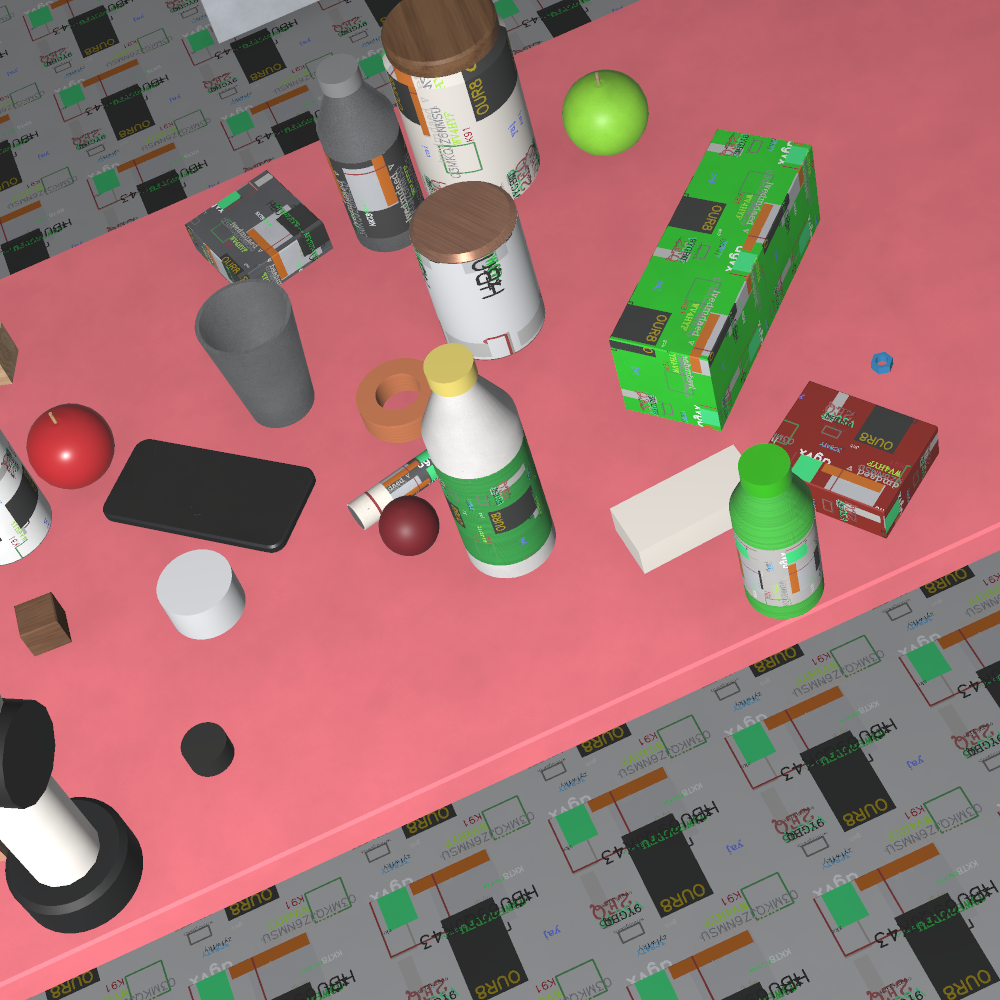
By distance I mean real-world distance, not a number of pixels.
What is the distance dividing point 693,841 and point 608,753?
132 millimetres

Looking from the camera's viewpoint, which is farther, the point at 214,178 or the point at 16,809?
the point at 214,178

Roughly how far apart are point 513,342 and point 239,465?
0.208 meters

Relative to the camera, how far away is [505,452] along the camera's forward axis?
3.974 ft

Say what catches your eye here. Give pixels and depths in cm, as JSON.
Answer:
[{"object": "cap", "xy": [207, 749], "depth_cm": 125.7}, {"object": "cube", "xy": [42, 624], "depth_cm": 132.8}]

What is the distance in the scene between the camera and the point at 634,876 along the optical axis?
6.405 ft

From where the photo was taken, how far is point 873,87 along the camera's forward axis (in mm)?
1494

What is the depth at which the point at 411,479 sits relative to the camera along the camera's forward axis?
134.6cm

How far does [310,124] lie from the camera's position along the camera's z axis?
2.672 metres

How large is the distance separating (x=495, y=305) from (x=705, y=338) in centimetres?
15.8

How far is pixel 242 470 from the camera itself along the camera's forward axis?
1.394 meters

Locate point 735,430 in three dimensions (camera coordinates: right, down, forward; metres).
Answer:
(0.156, -0.046, 1.337)

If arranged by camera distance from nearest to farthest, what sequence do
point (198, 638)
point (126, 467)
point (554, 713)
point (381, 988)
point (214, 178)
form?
point (554, 713) → point (198, 638) → point (126, 467) → point (381, 988) → point (214, 178)

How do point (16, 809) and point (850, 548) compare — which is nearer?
point (16, 809)

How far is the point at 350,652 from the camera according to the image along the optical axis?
1.298 meters

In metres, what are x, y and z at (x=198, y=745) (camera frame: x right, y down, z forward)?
(-0.188, 0.153, 1.260)

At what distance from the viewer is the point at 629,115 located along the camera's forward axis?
57.77 inches

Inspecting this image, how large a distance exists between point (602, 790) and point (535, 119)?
74.8cm
